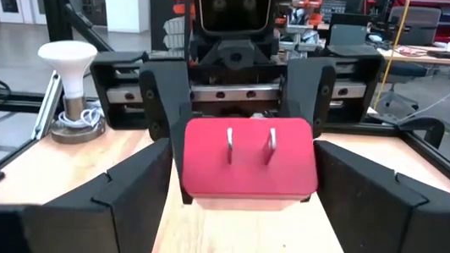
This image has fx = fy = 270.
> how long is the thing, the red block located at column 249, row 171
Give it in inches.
Roughly 1.8 inches
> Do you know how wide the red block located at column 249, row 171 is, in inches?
Roughly 1.1 inches
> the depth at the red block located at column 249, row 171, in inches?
Roughly 3.7 inches
